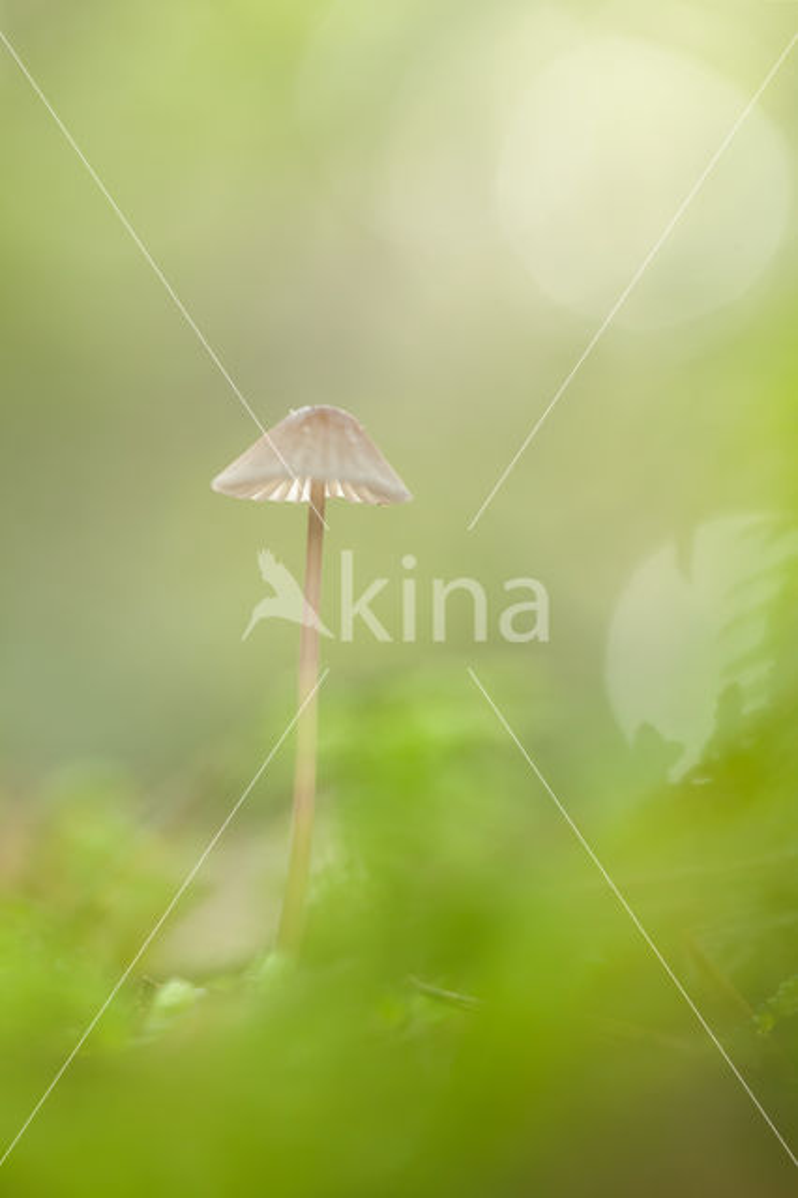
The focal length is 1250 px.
Sanity check: how long is the mushroom stem seen at (304, 732) really (cm)? No need to be exact. 4
How wide must the gripper open to fit around the mushroom seen at (310, 478) (cm)? No need to be exact. 2
How long is the mushroom seen at (310, 478) physically (cm)? No need to be exact. 5
